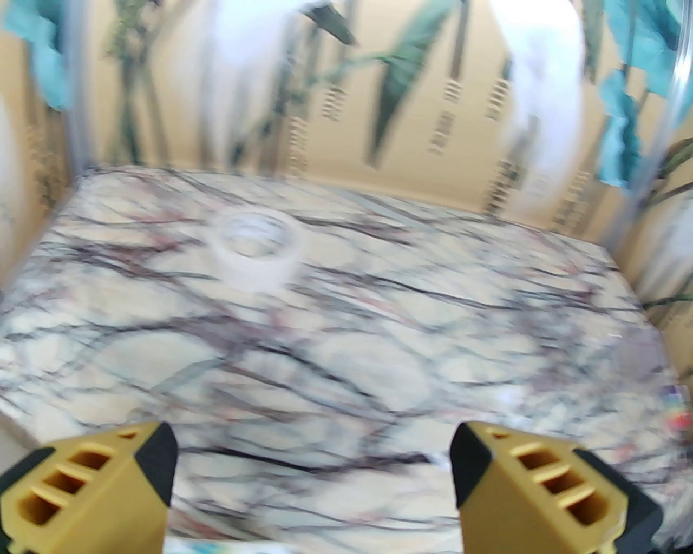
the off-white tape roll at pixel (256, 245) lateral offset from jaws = 2 inches to the left
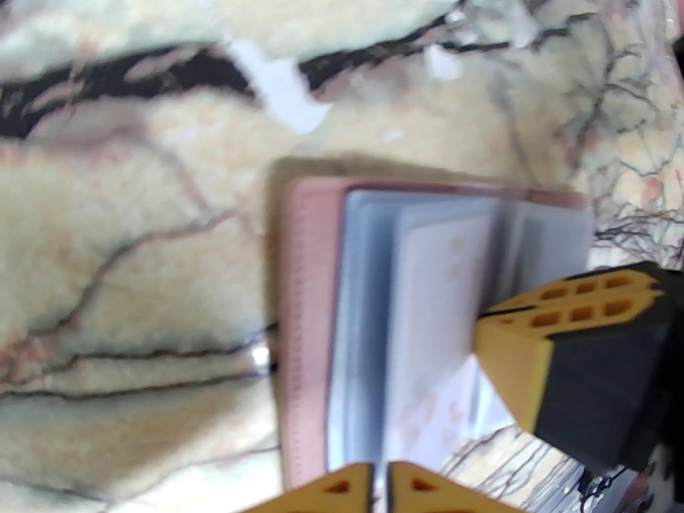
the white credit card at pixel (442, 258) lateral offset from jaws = 1 inch to the right
